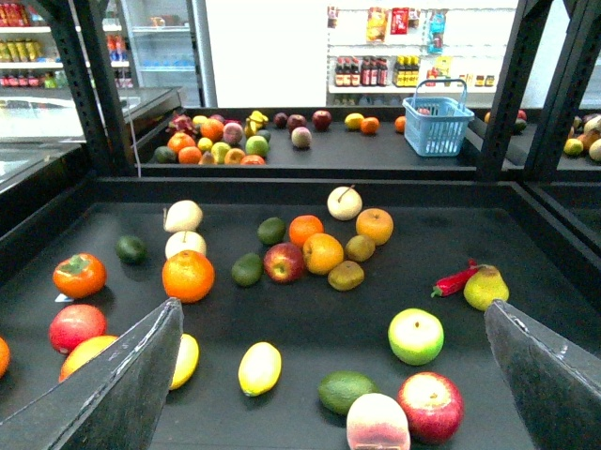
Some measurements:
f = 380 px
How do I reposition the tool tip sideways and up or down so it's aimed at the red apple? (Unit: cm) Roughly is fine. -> right by 15 / down by 35
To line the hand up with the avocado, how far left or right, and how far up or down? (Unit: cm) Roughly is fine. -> right by 5 / down by 37
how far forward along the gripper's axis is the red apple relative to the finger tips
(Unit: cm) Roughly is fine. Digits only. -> 21
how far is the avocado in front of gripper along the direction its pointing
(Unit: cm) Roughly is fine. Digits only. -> 25
